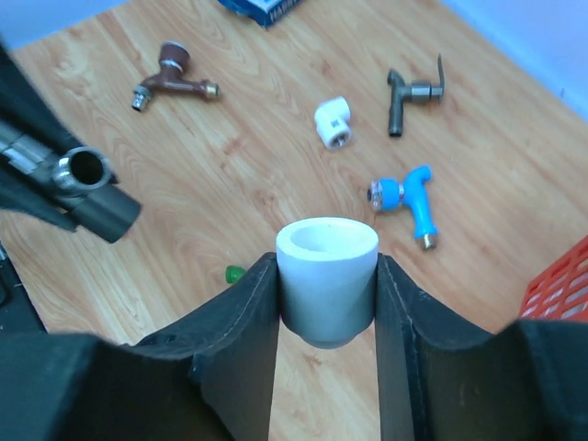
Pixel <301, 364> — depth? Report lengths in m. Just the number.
0.413
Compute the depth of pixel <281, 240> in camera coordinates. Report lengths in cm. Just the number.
13.1
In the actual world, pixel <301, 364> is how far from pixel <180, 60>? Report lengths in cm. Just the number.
42.1
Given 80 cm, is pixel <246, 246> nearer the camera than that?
yes
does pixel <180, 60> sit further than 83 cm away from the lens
no
